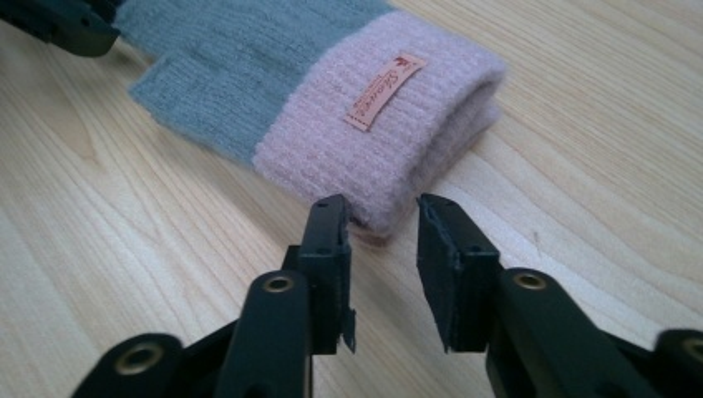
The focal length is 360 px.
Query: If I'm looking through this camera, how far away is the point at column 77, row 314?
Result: 13 cm
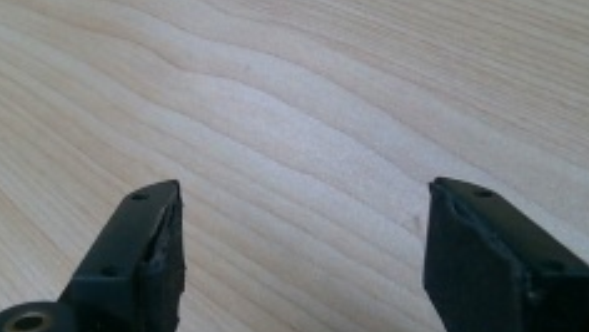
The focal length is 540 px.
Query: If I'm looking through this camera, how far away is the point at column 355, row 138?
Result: 16 cm
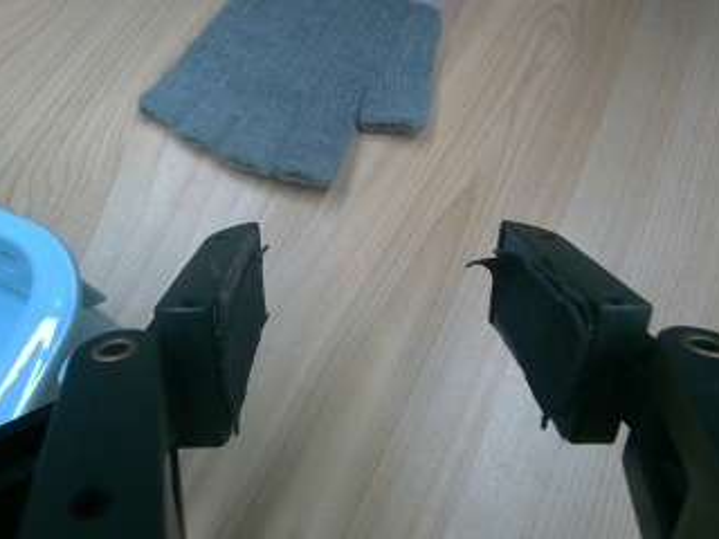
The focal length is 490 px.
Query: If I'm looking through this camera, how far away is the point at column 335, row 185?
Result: 20 cm
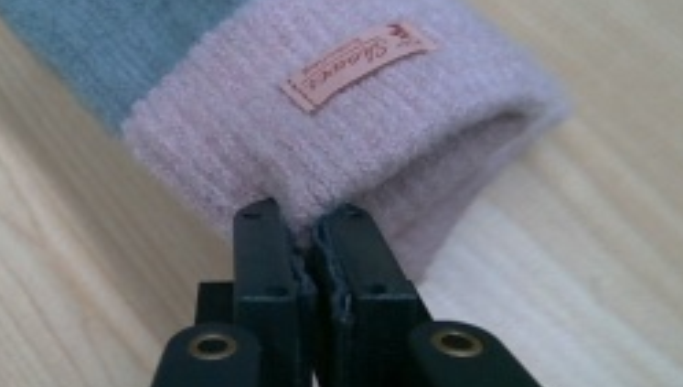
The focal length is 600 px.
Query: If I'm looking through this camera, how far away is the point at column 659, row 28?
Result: 21 cm
